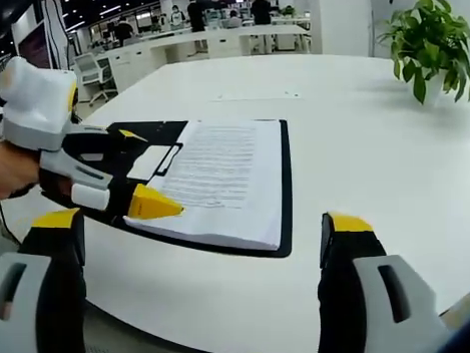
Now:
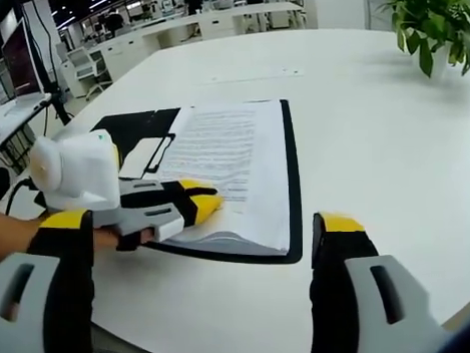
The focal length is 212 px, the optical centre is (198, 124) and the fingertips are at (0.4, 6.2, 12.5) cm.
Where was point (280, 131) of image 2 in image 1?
[277, 147]
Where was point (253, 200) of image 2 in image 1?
[250, 202]
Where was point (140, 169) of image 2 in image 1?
[149, 172]
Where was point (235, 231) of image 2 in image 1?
[232, 228]
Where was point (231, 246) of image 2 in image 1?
[228, 240]
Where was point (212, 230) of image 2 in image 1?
[212, 226]
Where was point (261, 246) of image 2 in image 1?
[254, 241]
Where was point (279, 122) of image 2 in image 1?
[277, 139]
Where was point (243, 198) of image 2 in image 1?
[241, 199]
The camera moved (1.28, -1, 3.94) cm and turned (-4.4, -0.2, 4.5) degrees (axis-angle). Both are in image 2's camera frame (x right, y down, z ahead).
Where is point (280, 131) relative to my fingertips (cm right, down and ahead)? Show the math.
Match in image 1: (277, 147)
Lens distortion: small
With the camera's turn undone = (277, 147) rotated by (4.4, 0.2, -4.5) degrees = (278, 124)
Disparity in y = 124 - 131 = -7 px, too small to triangulate
Estimated depth ≈ 32.1 cm
Right of the camera ≈ 13.0 cm
Down from the camera ≈ 1.2 cm
From the fingertips = (right, down, depth) - fingertips = (13.0, 1.2, 32.1) - (0.4, 6.2, 12.5) = (12.6, -5.0, 19.6) cm
Between the fingers? no
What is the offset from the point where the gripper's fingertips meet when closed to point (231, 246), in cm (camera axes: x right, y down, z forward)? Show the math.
Match in image 1: (228, 240)
Lens distortion: noticeable, but triangulation still works here
With the camera's turn undone = (228, 240) rotated by (4.4, 0.2, -4.5) degrees = (236, 217)
Disparity in y = 217 - 246 = -29 px
Pixels from centre = 217 - 124 = 93 px
Depth = (focal length · move down - pixels from centre · move ahead) / disparity = (212 · (-1) - 93 · 3.94) / (-29) = (-212 - 366.42) / (-29) = -578.42 / (-29) = 19.9 cm
Right of the camera ≈ 3.6 cm
Down from the camera ≈ 13.1 cm
From the fingertips = (right, down, depth) - fingertips = (3.6, 13.1, 19.9) - (0.4, 6.2, 12.5) = (3.2, 6.9, 7.4) cm
Between the fingers? no
